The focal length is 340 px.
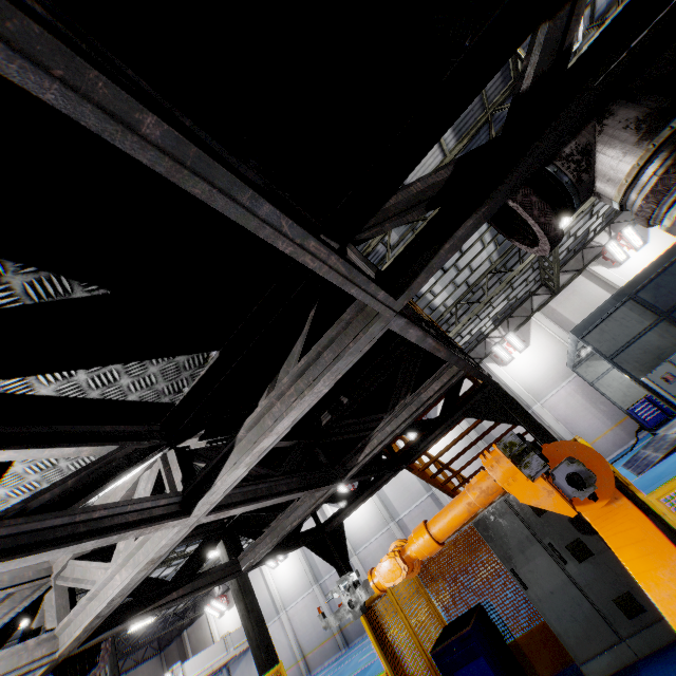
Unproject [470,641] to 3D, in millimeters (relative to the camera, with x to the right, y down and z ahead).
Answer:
(1933, 4429, 4930)

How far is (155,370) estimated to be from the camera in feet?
7.60

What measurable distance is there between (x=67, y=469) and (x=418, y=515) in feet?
76.9

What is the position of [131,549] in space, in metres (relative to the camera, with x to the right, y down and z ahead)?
(-1.57, 1.61, 2.57)

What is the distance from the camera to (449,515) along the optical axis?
2164mm

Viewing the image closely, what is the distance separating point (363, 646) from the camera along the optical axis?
61.8 ft

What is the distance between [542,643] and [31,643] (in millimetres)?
6722

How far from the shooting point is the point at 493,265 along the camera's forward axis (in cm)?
1548

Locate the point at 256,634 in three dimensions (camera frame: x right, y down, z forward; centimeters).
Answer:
(-222, 803, 916)

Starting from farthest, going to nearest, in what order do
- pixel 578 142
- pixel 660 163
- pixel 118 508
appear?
1. pixel 118 508
2. pixel 578 142
3. pixel 660 163

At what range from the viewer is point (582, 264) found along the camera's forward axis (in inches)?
795

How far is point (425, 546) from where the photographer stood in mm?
2174

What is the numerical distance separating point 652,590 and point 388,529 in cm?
2426

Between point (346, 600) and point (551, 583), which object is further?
point (551, 583)

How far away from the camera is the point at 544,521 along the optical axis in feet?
16.6

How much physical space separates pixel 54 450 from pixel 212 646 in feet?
107

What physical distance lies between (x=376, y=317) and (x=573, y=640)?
232 inches

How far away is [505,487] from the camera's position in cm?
201

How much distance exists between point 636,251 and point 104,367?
25.2 metres

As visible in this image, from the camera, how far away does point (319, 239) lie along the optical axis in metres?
1.44

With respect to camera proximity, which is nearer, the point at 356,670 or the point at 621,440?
the point at 356,670

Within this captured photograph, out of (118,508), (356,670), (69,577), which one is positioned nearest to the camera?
(118,508)

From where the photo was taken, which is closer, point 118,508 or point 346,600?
point 118,508
